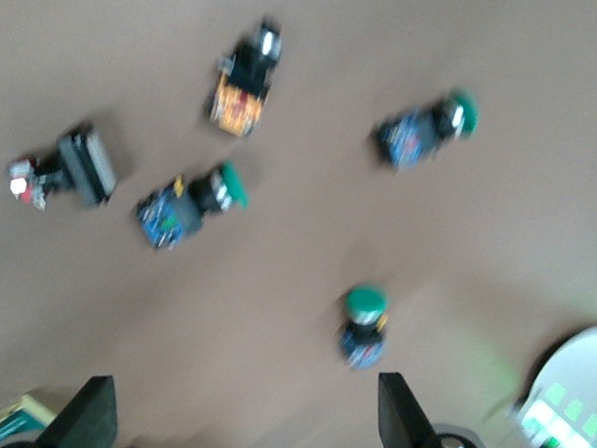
Which one is more distant from the lens: the point at column 16, row 418 or the point at column 435, row 336?
1. the point at column 16, row 418 2. the point at column 435, row 336
Answer: 2
Which one is more distant from the lens: the point at column 99, row 188 or the point at column 425, row 163?
1. the point at column 425, row 163 2. the point at column 99, row 188
Answer: 1
Which one is more distant from the lens: the point at column 418, row 383 or the point at column 231, row 28?
1. the point at column 418, row 383 2. the point at column 231, row 28
Answer: 1
